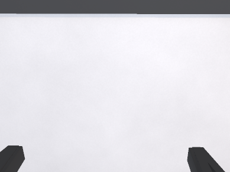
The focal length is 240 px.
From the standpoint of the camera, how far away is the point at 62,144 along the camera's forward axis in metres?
0.179

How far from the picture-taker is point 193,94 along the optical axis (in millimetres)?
157

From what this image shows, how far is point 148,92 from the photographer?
159 mm

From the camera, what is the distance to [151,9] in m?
0.138

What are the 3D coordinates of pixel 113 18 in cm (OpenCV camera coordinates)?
(-0.1, -3.9, 14.3)

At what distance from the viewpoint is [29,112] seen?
0.170 metres

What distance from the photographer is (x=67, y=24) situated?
0.147m

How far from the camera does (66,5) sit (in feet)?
0.460

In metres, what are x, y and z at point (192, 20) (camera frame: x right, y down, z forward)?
(0.045, -0.038, 0.141)

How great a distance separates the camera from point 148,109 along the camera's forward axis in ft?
0.537

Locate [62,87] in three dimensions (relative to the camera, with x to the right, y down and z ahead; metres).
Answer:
(-0.034, 0.001, 0.162)

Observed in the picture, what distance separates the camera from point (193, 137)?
0.169 metres
